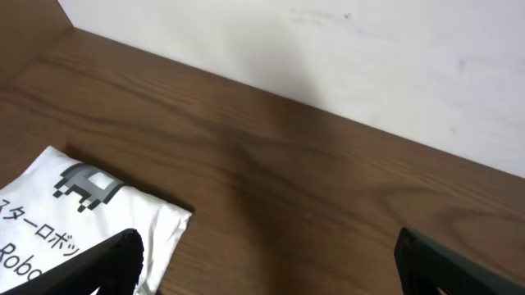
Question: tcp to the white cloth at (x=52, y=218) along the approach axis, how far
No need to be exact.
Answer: 0.15 metres

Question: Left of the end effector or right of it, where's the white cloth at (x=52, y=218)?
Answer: left

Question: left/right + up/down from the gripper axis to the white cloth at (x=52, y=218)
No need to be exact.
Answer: left 0.23 metres; down 0.12 metres

